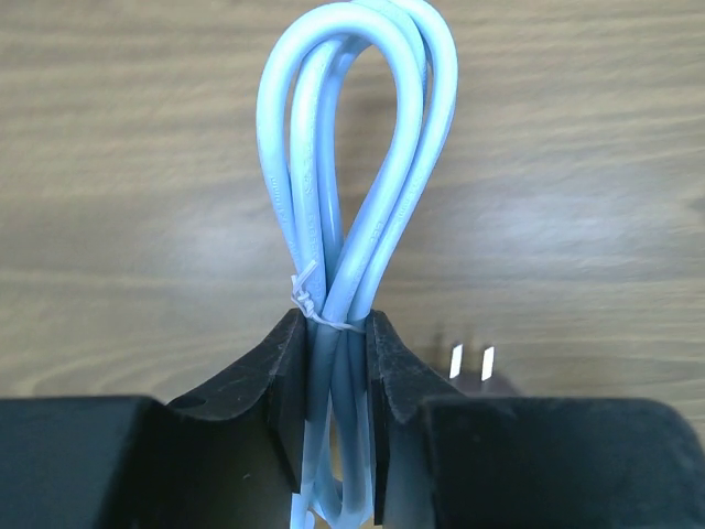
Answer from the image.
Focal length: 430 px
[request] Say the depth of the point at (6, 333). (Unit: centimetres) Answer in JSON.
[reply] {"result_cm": 19.4}
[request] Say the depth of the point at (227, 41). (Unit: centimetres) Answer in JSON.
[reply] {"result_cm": 18.0}
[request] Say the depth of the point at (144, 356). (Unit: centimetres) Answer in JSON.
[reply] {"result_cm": 19.2}
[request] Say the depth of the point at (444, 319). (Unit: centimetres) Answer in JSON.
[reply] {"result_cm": 18.7}
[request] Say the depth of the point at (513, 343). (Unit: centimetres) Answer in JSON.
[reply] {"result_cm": 18.7}
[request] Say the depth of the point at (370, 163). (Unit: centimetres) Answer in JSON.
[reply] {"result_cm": 18.2}
